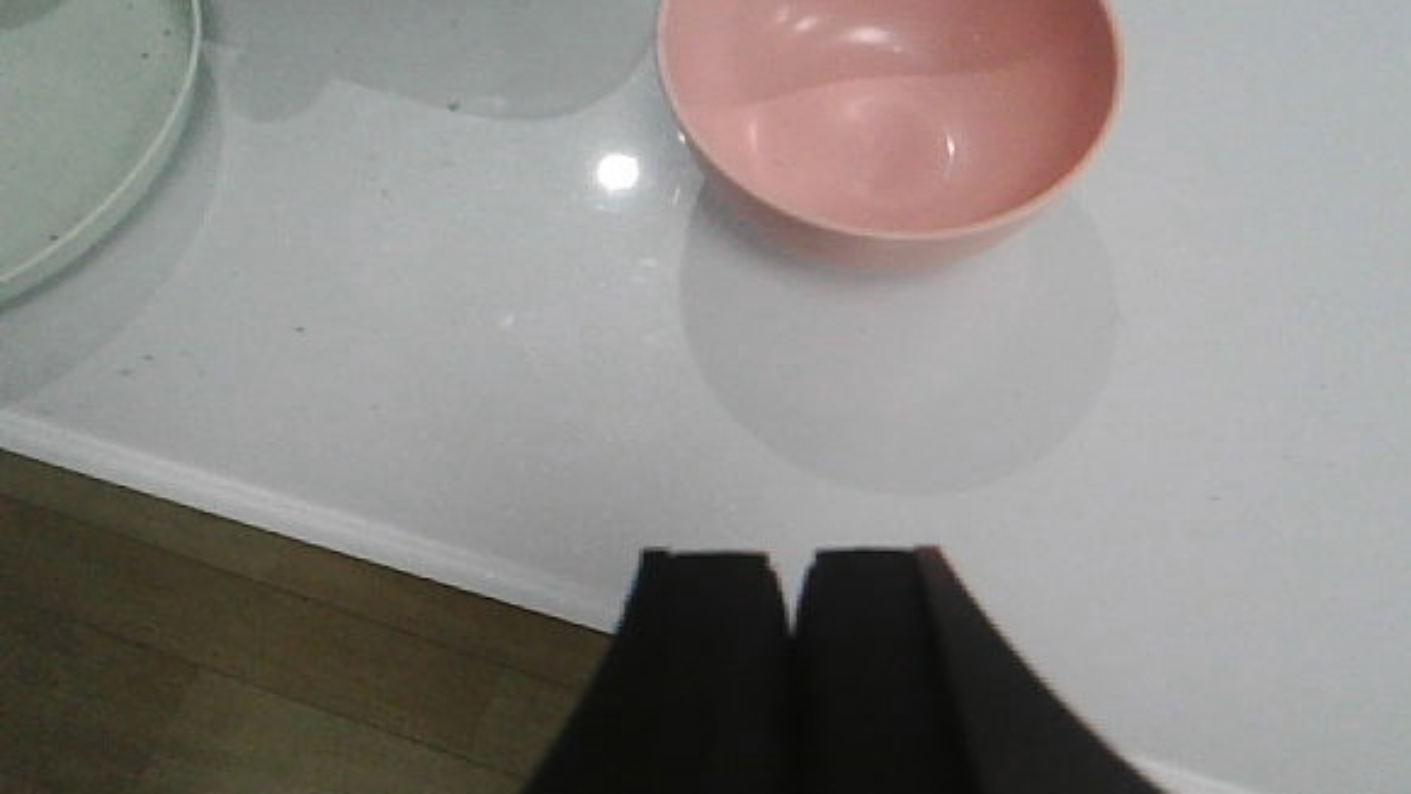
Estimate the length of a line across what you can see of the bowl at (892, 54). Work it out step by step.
True size ≈ 13.4 cm
Opposite edges: (659, 58), (1118, 58)
Size in pixels = 1118 − 659 = 459 px
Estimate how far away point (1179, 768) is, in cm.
31.0
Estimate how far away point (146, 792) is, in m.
0.996
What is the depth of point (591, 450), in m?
0.342
